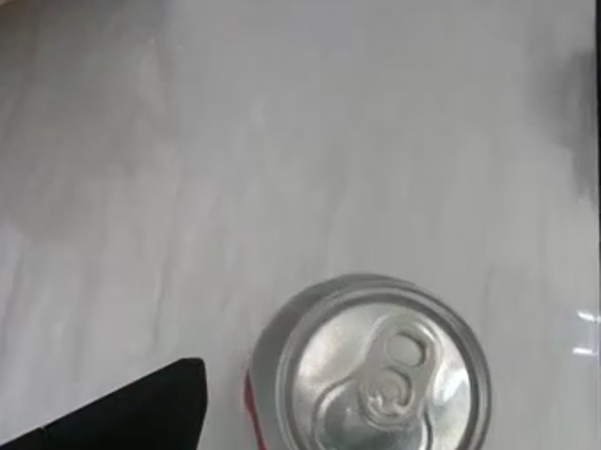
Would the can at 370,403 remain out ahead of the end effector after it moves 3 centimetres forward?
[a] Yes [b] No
b
